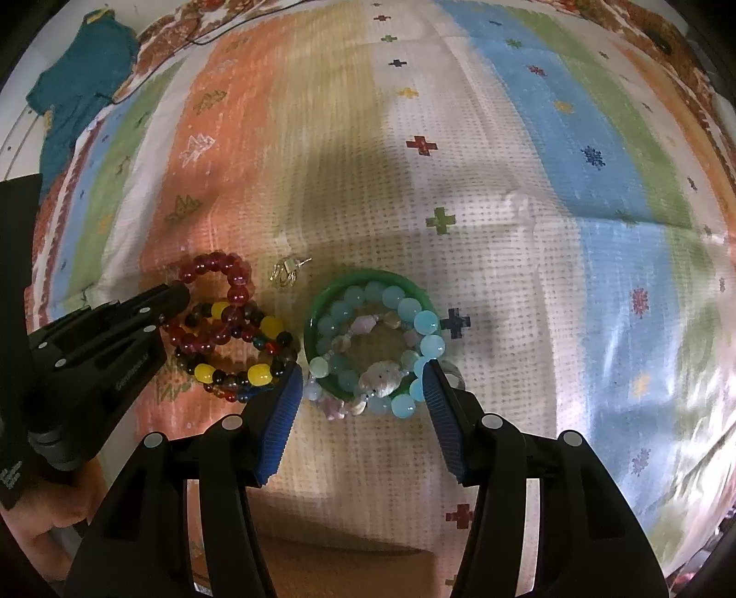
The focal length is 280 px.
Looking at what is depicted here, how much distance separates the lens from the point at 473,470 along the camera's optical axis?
6.1 centimetres

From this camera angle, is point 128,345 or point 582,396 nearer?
point 128,345

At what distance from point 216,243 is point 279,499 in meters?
0.17

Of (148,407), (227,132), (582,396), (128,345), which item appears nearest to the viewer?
(128,345)

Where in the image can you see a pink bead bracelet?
[364, 322]

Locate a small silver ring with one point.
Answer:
(285, 272)

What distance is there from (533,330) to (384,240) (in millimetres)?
96

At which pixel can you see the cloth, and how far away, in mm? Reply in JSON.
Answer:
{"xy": [520, 203], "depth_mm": 141}

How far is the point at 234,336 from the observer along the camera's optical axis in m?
0.16

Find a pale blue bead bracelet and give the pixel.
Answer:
[414,318]

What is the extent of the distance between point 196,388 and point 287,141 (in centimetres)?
18.6

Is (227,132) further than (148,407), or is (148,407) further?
(227,132)

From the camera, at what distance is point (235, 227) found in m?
0.17

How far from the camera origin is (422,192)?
15.3 centimetres

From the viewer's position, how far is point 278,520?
134 mm

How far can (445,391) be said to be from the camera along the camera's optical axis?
9.0 centimetres

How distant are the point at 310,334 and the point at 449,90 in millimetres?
206

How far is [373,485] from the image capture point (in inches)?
5.26

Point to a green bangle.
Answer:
(366, 277)

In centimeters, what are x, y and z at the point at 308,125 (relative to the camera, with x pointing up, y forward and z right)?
(13.2, 18.0, -4.4)

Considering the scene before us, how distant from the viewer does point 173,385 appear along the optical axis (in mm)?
157

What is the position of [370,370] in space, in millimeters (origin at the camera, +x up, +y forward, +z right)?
(-34, 137, 1)
